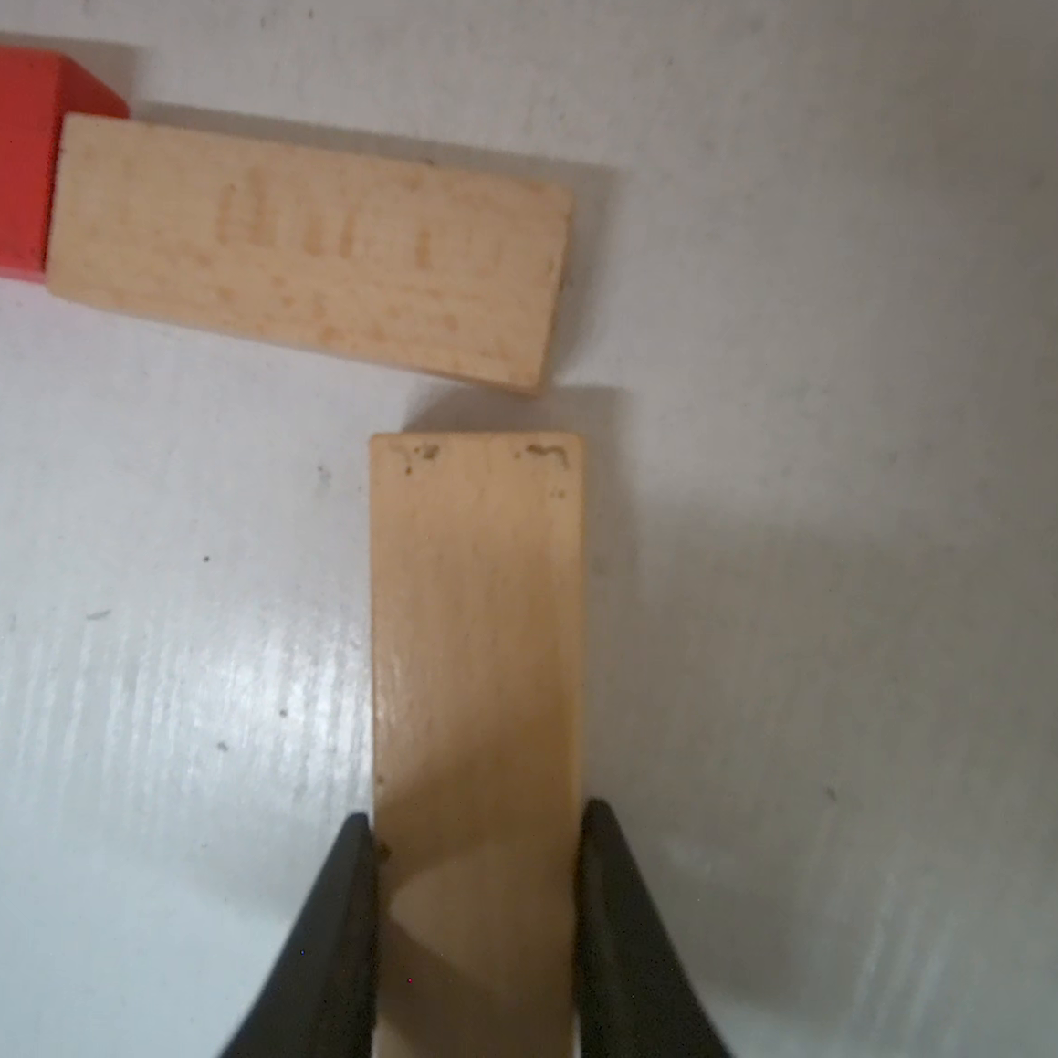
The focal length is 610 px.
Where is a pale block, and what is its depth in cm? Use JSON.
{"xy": [317, 247], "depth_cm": 8.5}
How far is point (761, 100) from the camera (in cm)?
8.9
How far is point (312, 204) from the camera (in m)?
0.085
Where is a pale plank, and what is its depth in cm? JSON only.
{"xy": [476, 626], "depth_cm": 8.1}
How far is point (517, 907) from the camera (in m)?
0.082
